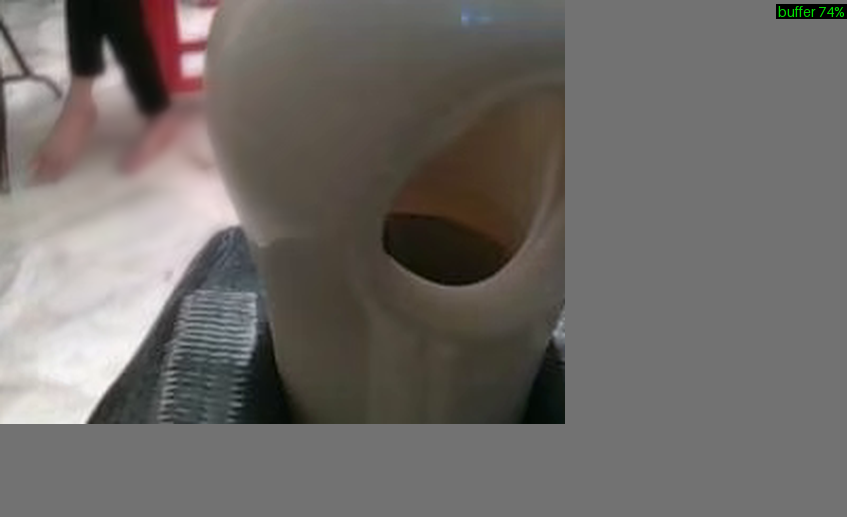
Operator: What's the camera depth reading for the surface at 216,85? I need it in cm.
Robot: 6.7 cm.
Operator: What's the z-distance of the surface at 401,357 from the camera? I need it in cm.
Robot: 6.1 cm.
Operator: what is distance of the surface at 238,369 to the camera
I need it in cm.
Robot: 6.9 cm.
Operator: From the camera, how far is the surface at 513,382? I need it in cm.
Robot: 6.6 cm.
